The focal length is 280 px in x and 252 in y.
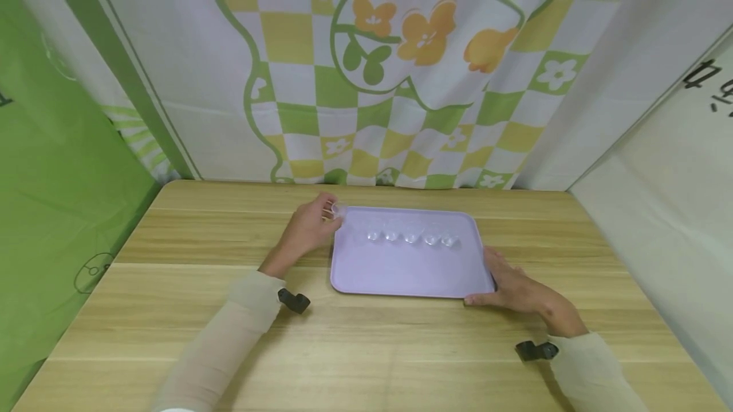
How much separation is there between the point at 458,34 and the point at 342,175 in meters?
0.394

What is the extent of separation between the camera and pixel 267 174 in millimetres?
642

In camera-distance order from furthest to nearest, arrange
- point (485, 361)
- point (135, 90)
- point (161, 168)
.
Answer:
point (161, 168) → point (135, 90) → point (485, 361)

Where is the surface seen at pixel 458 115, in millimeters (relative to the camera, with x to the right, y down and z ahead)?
(173, -178, 493)

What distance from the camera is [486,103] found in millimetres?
511

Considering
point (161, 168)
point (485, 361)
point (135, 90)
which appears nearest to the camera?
point (485, 361)

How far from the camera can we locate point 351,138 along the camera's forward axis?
1.820ft

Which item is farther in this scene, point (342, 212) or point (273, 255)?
point (342, 212)

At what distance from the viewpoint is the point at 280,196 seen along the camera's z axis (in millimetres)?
654

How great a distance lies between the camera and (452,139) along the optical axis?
0.568 m

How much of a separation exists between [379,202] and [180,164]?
1.566ft

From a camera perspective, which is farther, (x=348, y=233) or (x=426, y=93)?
(x=348, y=233)

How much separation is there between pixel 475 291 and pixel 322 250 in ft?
1.004

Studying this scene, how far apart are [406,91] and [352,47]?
125 mm

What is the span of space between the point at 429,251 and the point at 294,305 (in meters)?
0.287

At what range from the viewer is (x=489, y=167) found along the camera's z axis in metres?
0.637

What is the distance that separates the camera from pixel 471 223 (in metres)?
0.599

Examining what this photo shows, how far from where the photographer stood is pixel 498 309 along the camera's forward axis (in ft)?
1.616

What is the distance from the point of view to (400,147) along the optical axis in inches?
22.81

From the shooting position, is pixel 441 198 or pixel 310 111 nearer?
pixel 310 111

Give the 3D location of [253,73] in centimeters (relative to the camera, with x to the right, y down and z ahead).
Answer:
(-17.4, -23.6, 44.4)

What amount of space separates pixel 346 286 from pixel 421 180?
320mm

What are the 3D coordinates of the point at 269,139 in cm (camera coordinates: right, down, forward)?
(-18.2, -14.5, 54.1)
